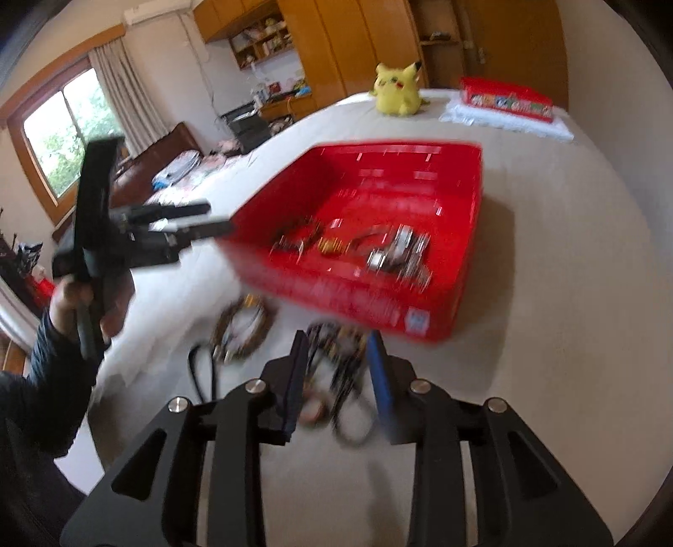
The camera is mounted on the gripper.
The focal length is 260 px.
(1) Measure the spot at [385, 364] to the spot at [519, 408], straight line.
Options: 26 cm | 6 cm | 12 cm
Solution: 12 cm
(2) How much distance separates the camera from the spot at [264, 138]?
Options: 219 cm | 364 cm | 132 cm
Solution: 219 cm
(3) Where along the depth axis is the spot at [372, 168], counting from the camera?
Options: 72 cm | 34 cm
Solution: 34 cm
